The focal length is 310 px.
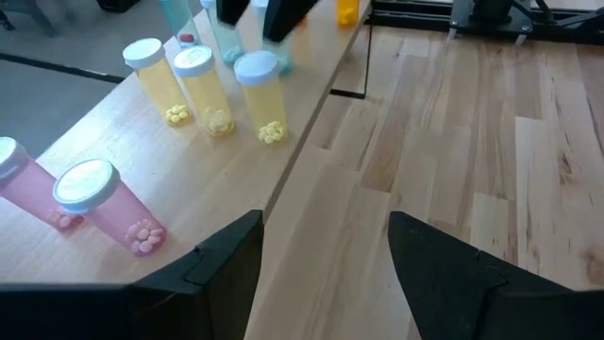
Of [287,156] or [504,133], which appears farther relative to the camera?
[504,133]

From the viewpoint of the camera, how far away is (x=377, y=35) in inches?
22.40

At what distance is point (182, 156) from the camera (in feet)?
0.739

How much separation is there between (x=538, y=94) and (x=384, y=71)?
221 millimetres

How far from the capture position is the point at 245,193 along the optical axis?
0.200 metres

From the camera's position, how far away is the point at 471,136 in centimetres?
39.9

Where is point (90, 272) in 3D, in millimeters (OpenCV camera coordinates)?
(-124, 58, 176)

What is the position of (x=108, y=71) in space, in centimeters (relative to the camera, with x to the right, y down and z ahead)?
(-138.2, -71.4, 213.5)

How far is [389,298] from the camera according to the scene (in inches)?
11.42

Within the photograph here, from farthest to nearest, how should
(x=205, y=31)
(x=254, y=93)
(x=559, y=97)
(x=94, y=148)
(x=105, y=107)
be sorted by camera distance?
(x=559, y=97)
(x=205, y=31)
(x=105, y=107)
(x=94, y=148)
(x=254, y=93)

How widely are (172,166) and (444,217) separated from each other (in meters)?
0.279

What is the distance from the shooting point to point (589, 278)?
0.927 ft

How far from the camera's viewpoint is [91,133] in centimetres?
25.2

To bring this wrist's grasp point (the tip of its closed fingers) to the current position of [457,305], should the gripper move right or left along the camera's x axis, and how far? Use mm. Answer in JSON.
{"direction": "right", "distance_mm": 25}

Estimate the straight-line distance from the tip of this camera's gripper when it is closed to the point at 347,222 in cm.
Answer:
23.9

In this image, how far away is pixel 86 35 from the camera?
2489 millimetres

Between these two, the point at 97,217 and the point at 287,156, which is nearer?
the point at 97,217

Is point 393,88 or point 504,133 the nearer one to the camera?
point 504,133

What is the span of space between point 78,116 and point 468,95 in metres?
2.149

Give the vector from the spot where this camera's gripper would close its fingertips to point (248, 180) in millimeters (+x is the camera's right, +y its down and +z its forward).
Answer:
(-47, -14, 96)

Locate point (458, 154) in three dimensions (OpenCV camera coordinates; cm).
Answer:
(19.4, -2.3, 38.3)

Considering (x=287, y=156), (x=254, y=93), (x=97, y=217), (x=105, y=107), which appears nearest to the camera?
(x=97, y=217)

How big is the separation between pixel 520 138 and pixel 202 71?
395 mm

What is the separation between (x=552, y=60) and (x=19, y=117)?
2.605 metres

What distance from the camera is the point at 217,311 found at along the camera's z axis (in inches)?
2.42

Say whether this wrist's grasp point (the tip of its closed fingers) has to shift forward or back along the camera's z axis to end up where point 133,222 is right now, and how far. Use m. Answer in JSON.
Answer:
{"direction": "forward", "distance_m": 0.052}

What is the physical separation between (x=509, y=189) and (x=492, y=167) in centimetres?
3.3
